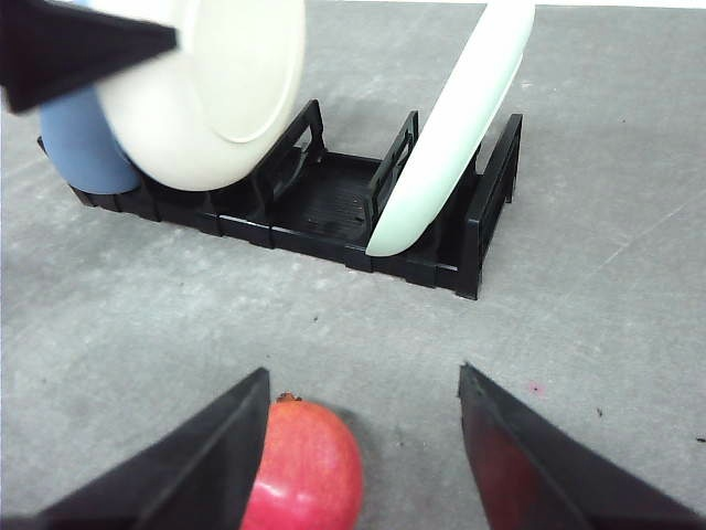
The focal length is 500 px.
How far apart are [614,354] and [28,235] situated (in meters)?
0.511

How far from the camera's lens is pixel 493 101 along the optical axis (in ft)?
0.841

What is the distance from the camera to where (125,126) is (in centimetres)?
27.4

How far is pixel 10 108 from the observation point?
0.753ft

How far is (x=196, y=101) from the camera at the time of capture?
279mm

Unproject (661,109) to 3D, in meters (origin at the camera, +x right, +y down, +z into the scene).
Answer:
(0.277, -0.143, 0.465)

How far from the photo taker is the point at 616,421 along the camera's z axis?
0.290 metres

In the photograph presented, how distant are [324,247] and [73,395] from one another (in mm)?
207

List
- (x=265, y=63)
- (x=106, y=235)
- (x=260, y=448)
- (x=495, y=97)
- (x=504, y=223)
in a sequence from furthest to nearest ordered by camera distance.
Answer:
(x=106, y=235)
(x=504, y=223)
(x=265, y=63)
(x=495, y=97)
(x=260, y=448)

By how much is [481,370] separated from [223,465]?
25.4 cm

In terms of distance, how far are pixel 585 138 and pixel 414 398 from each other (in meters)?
0.295

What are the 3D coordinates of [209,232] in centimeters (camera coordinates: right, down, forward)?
(-13.6, -2.8, 44.3)

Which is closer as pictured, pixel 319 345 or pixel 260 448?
pixel 260 448

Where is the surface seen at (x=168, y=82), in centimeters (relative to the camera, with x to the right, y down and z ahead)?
(-10.1, -9.4, 26.1)

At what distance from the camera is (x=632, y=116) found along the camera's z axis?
0.464 metres

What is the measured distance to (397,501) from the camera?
0.915 feet

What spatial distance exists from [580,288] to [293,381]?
20.9 centimetres

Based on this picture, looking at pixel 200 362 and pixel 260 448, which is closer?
pixel 260 448

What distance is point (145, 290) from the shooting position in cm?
40.9

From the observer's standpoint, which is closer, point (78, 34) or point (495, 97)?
point (78, 34)

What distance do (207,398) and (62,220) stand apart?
0.272 m

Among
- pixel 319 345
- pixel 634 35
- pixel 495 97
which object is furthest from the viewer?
pixel 634 35

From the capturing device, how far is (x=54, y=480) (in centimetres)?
31.3
